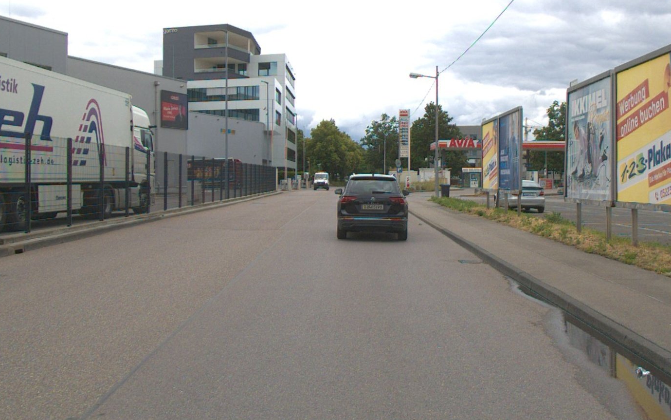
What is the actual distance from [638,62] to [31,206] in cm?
1296

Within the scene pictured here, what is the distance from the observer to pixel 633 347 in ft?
24.3

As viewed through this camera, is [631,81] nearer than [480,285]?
No

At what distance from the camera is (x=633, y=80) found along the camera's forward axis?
15.2 metres

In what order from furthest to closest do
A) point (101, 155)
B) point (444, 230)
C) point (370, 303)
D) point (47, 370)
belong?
point (101, 155) > point (444, 230) > point (370, 303) > point (47, 370)

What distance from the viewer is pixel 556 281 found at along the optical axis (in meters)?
11.1

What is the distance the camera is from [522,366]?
259 inches

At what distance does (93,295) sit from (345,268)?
14.7 ft

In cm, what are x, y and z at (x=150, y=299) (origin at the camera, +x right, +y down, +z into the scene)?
(-230, 105, 995)

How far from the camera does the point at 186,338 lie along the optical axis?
24.7 feet

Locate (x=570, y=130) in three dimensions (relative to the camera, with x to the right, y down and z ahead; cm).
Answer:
(604, -193, 1988)

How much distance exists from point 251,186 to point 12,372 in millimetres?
48005

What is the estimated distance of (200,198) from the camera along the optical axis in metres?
36.3

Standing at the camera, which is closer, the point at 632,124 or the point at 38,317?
the point at 38,317

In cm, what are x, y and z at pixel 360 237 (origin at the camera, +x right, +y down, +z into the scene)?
(66, 68, 2042)

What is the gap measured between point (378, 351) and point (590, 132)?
42.1 feet

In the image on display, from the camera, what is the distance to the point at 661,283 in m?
10.6

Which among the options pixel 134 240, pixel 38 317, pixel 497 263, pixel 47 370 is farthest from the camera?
pixel 134 240

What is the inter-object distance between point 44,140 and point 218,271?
10.2 m

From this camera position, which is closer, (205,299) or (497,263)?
(205,299)

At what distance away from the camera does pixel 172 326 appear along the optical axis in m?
8.15

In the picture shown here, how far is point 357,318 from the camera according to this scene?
8719mm

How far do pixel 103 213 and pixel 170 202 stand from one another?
7.96 meters
